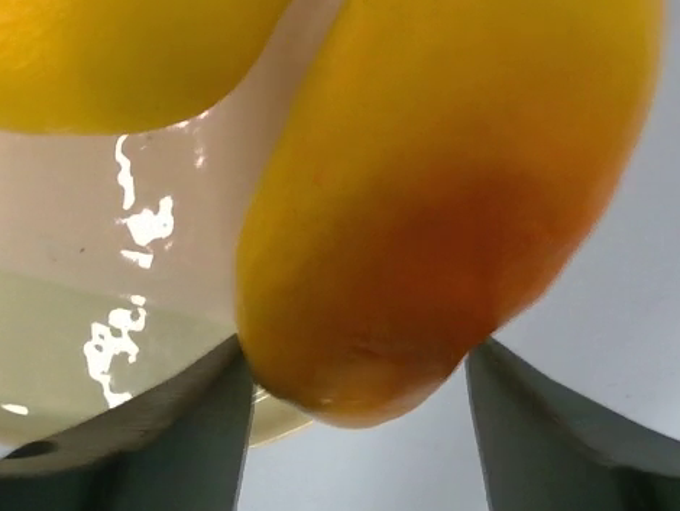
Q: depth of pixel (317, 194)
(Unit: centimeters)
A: 11.3
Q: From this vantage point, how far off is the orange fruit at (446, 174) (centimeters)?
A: 10.8
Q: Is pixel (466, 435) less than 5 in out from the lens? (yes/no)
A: No.
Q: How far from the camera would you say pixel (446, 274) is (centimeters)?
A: 11.6
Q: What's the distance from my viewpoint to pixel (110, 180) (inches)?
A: 5.8
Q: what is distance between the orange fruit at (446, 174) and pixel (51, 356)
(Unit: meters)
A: 0.134
